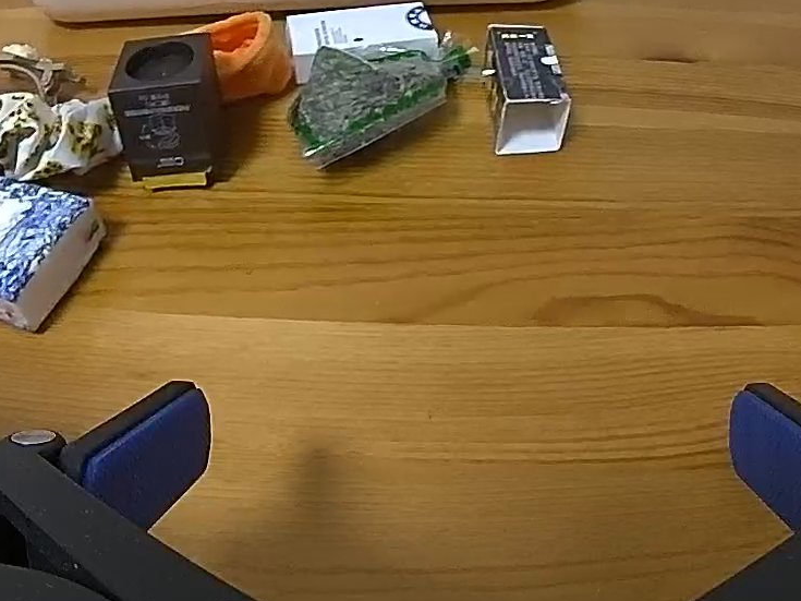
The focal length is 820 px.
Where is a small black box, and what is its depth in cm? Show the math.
Pixel: (526, 89)
Endpoints: (494, 91), (564, 85)
Size in pixels = √((564 − 494)² + (91 − 85)²) = 70 px
Physical size ≈ 2.5 cm
Distance from the camera = focal length × physical size ÷ size in pixels = 820 × 2.5 ÷ 70 = 29.3 cm
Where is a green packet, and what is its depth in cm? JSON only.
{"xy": [368, 101], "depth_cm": 26.7}
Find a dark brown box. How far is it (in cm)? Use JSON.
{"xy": [166, 110], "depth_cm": 24.7}
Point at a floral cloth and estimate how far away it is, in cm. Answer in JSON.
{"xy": [16, 134], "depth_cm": 24.0}
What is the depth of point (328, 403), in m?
0.210
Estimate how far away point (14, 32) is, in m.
0.350
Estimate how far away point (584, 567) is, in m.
0.178
